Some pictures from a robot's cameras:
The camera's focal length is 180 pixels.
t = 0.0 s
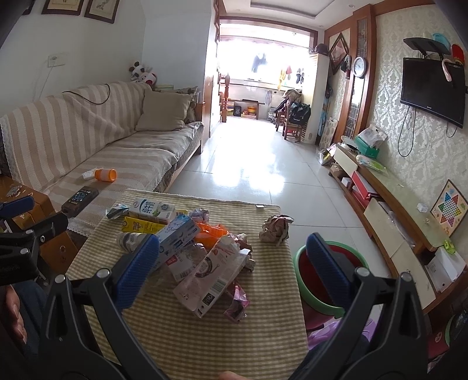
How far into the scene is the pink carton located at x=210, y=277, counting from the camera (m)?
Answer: 0.29 m from the camera.
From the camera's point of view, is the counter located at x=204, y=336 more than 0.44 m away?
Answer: No.
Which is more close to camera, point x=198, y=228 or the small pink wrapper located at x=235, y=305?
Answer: The small pink wrapper located at x=235, y=305, by the look of it.
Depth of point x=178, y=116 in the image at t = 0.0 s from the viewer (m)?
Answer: Estimated at 1.53 m.
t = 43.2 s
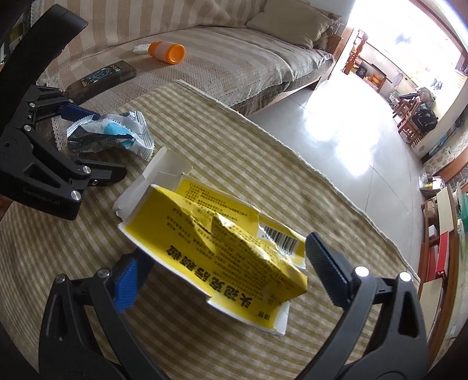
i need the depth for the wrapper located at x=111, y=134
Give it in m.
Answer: About 0.12 m.
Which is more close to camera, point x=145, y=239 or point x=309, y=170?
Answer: Going with point x=145, y=239.
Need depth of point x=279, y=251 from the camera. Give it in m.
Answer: Roughly 0.12 m.
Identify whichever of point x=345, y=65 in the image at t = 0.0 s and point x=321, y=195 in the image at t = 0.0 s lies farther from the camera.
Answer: Point x=345, y=65 in the image at t = 0.0 s.
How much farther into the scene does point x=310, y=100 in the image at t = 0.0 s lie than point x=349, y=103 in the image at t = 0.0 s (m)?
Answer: It's 0.80 m farther away.
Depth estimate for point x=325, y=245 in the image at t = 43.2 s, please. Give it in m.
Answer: Maybe 0.09 m.
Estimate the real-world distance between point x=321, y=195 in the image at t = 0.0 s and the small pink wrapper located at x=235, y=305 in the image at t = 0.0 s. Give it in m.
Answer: They're about 1.54 m apart.
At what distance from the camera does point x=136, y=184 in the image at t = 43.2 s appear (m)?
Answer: The camera is 0.14 m from point x=136, y=184 in the image at t = 43.2 s.
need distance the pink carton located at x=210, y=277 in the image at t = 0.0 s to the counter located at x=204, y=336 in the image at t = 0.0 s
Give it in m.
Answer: About 0.12 m.
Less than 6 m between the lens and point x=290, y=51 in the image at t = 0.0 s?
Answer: Yes.
